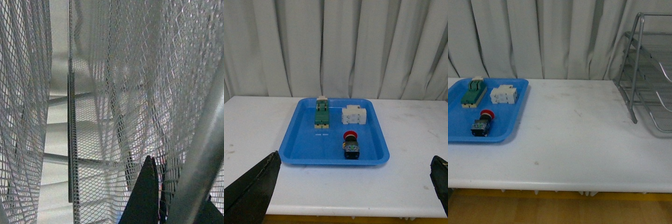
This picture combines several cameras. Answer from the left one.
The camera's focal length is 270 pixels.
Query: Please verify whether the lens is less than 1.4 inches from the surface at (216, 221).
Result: no
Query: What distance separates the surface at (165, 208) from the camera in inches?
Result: 3.1 inches
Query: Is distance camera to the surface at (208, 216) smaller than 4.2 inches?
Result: yes
